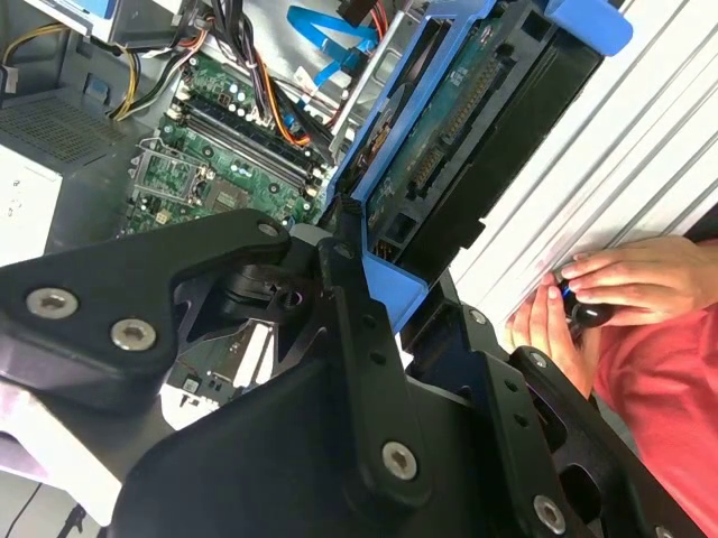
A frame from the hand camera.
Q: The spot at 551,102 or the red sleeve at 662,405, farther from camera?
A: The red sleeve at 662,405.
Q: Using depth, how far is the red sleeve at 662,405 from the spot at 643,170? A rough figure will do.
A: Approximately 35 centimetres.
Q: If you measured straight from the spot at 548,152 to the spot at 551,102 with a ruler, what would you get? A rough figure will do.
A: Approximately 39 centimetres.
